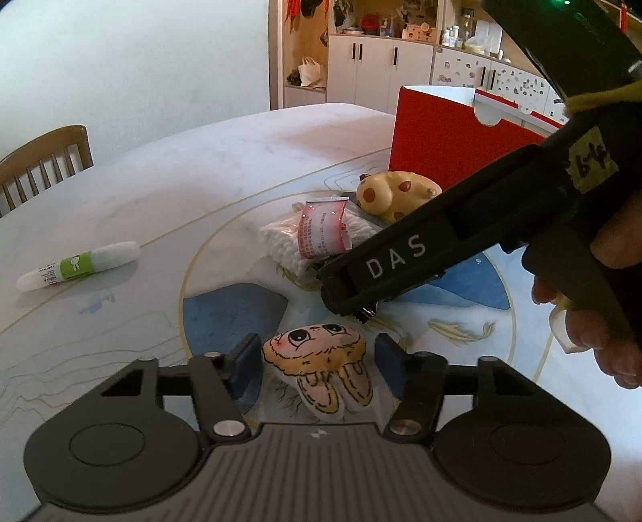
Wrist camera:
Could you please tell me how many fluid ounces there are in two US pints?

There are 32 US fluid ounces in two US pints.

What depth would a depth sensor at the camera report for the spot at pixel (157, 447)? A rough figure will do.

About 5 cm.

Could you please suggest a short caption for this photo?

Gripper reaching toward tabletop items

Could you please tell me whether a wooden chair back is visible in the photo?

Yes, on the left

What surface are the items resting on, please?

A marble-patterned tabletop

